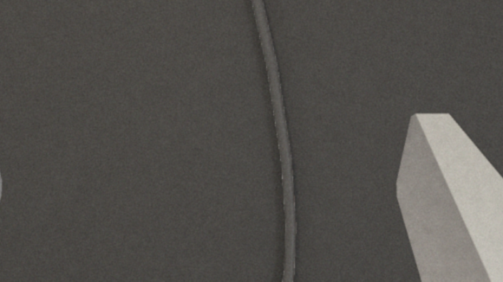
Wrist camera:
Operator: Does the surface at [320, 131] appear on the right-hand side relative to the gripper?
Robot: Yep
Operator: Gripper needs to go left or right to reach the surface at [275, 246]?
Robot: Right
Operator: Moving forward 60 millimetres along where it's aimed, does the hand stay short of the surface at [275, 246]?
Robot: Yep
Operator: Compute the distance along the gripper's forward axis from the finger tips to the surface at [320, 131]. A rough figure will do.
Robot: About 6 inches
